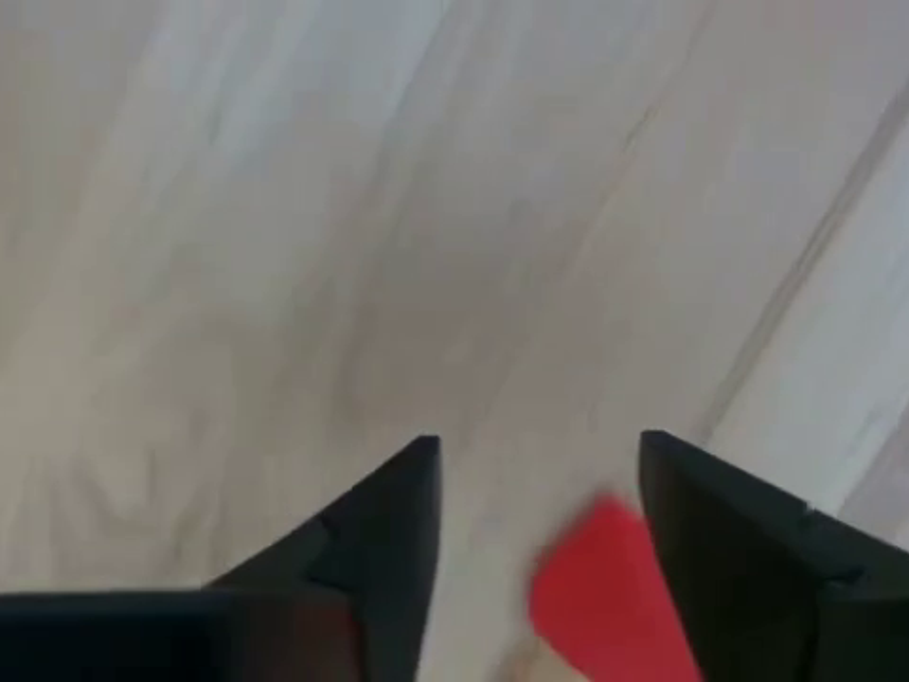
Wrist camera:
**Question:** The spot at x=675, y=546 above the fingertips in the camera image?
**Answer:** No.

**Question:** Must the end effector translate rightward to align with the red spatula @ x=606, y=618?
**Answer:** yes

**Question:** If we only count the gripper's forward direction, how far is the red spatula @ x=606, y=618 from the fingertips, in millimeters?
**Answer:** About 26 millimeters, forward only.

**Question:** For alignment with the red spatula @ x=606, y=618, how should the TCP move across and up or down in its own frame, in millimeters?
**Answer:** Move 22 millimeters to the right and 62 millimeters down.

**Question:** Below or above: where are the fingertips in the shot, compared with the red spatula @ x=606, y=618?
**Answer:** The fingertips appear above the red spatula @ x=606, y=618 in the shot.

